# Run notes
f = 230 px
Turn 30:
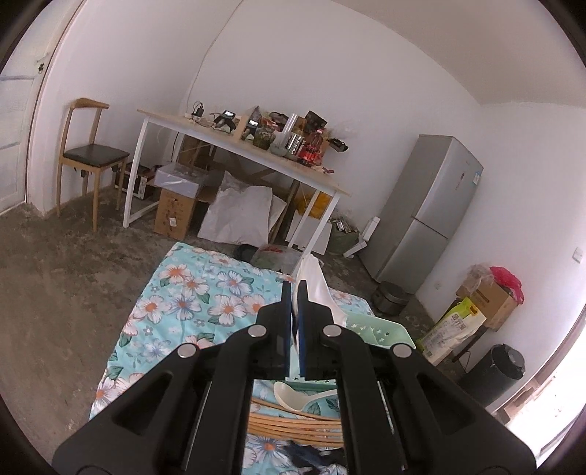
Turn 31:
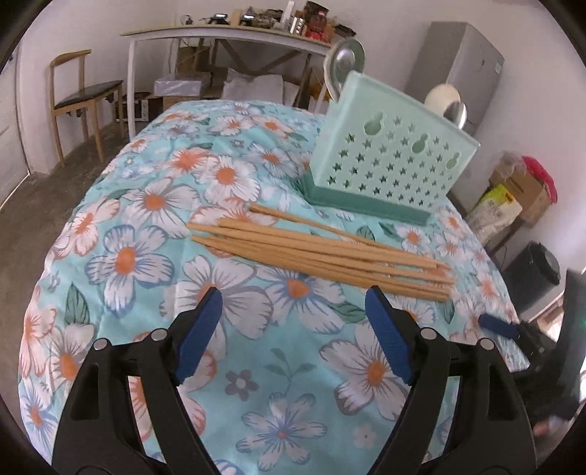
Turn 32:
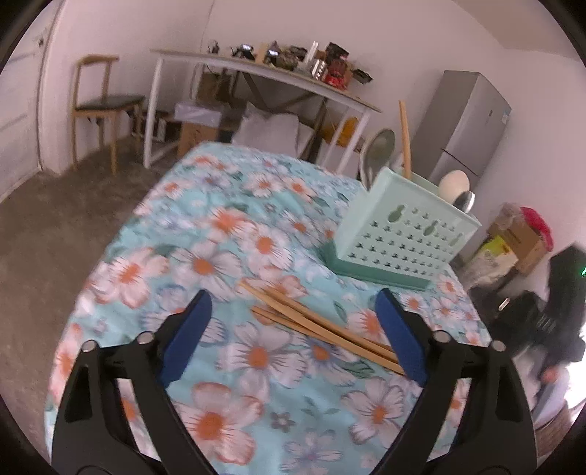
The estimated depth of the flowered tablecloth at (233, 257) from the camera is 21 cm.
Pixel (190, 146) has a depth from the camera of 118 cm.
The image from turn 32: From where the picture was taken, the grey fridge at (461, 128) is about 140 cm away.
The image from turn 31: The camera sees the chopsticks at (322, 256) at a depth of 18 cm.
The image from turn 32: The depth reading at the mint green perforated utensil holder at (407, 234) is 24 cm.
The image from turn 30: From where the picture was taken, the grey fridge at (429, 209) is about 181 cm away.
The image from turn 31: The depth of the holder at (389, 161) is 21 cm.
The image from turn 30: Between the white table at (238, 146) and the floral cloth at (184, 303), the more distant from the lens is the white table.
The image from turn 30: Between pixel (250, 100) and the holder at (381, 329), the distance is 230 cm.
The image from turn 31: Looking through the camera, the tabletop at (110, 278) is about 11 cm away.
